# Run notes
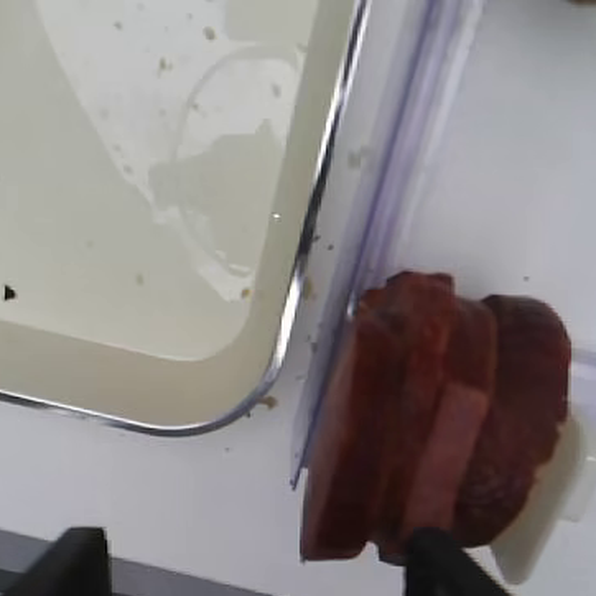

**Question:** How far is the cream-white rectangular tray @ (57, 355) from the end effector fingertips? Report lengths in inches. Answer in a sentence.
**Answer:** The gap from the gripper tips to the cream-white rectangular tray @ (57, 355) is around 4.6 inches.

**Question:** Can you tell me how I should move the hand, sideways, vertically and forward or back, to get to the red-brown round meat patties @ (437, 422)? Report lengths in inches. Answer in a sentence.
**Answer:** Expressed in the hand's own frame, the displacement to the red-brown round meat patties @ (437, 422) is 1.4 inches right, 0.3 inches up and 1.7 inches forward.

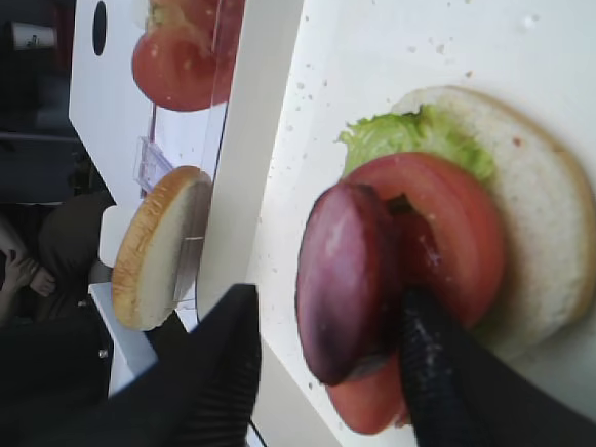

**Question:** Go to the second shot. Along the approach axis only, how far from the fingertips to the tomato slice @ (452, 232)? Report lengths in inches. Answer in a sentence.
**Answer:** Projected onto the approach axis, the distance from the fingertips to the tomato slice @ (452, 232) comes to 0.4 inches.

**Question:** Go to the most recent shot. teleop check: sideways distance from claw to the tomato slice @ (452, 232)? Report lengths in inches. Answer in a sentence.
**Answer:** Measured left/right from the fingertips, the tomato slice @ (452, 232) sits 1.2 inches right.

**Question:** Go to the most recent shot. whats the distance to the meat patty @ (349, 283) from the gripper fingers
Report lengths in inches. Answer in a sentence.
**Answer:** The meat patty @ (349, 283) sits 0.5 inches from the gripper's fingertips.

